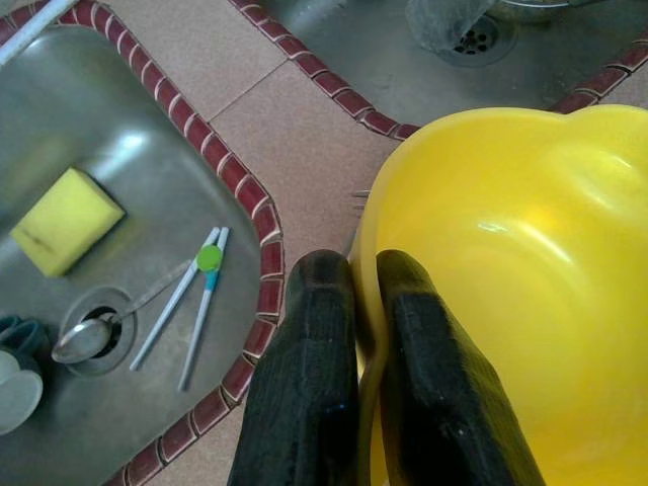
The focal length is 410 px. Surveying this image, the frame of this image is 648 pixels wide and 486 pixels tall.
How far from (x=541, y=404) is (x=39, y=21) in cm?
38.8

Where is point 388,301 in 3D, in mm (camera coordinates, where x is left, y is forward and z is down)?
(-11, 76, 11)

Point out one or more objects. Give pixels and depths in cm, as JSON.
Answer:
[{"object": "spoon", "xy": [86, 337], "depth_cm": 39.0}, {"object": "yellow sponge", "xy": [64, 219], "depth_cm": 40.2}]

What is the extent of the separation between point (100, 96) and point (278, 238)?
26.6 centimetres

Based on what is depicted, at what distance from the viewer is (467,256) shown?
0.502ft

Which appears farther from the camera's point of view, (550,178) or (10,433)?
(10,433)

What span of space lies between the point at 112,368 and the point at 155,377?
1.86 inches

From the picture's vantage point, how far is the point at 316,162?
215mm

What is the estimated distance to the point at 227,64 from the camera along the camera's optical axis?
250 millimetres

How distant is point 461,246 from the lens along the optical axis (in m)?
0.153

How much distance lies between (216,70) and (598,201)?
8.52 inches

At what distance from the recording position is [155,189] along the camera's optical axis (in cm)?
42.2

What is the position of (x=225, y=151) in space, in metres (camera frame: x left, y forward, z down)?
(0.059, 0.231, -0.051)

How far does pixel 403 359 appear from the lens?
0.064 metres

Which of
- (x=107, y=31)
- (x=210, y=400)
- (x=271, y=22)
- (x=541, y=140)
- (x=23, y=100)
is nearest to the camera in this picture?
(x=541, y=140)

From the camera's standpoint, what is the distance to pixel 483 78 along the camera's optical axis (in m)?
0.393

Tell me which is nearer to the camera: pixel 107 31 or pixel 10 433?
pixel 107 31

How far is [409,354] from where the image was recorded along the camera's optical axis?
0.207 ft
